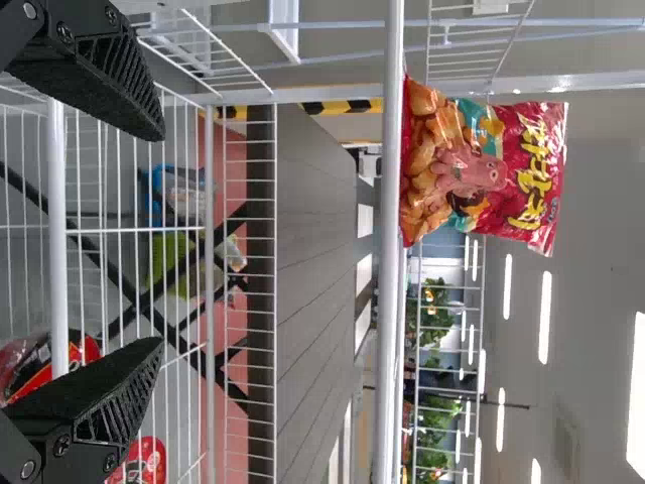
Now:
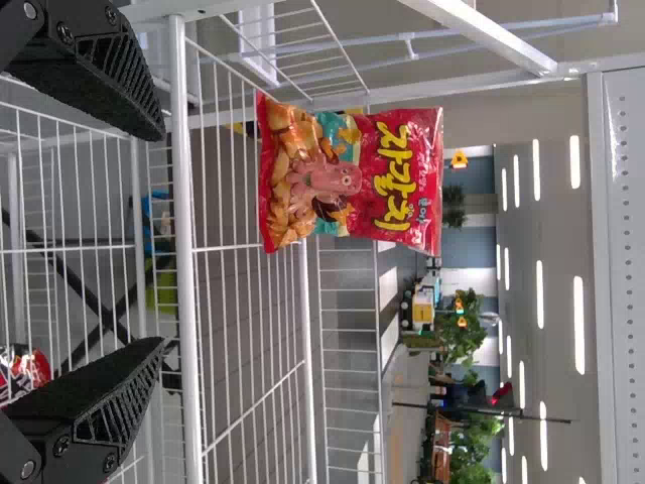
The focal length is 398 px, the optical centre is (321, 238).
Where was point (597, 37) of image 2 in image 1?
[562, 44]
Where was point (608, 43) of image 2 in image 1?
[572, 51]
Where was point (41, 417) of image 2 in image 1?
on the gripper
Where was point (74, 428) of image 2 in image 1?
on the gripper
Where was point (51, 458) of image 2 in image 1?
on the gripper
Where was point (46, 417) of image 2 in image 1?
on the gripper
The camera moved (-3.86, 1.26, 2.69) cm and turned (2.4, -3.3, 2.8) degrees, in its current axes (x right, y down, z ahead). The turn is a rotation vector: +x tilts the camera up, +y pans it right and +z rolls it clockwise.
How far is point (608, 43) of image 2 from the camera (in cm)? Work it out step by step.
Match in image 1: (572, 51)
Lens distortion: small
Corrected for the turn = (572, 51) rotated by (-2.4, 3.3, -2.8) degrees = (590, 52)
Shift in x = 590 - 608 = -18 px
Pixels from centre = 590 - 321 = 269 px
Depth = (focal length * move right - pixels from centre * move ahead) / shift = (398 * (-3.86) - 269 * 2.69) / (-18) = (-1536.28 - 723.61) / (-18) = -2259.89 / (-18) = 125.5 cm
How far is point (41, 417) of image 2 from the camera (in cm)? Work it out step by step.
Match in image 1: it moves with the camera, so can't triangulate
Depth ≈ 10.5 cm
